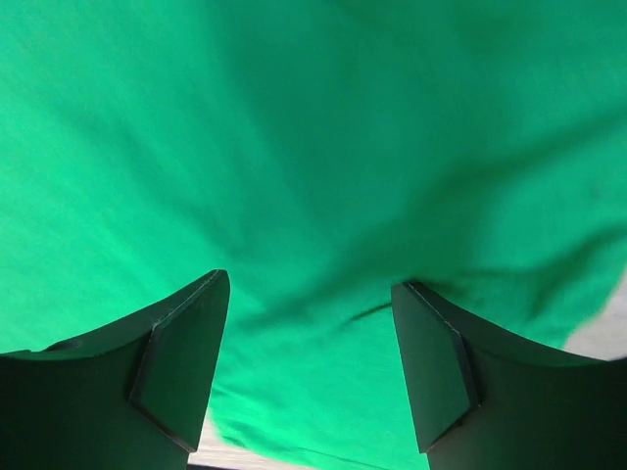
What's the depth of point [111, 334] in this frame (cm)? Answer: 8.3
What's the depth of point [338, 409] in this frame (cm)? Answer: 21.1
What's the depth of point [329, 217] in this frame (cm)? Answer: 14.2
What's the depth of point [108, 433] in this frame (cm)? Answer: 6.8
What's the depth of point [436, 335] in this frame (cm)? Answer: 9.6
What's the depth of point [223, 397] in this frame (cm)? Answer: 22.3
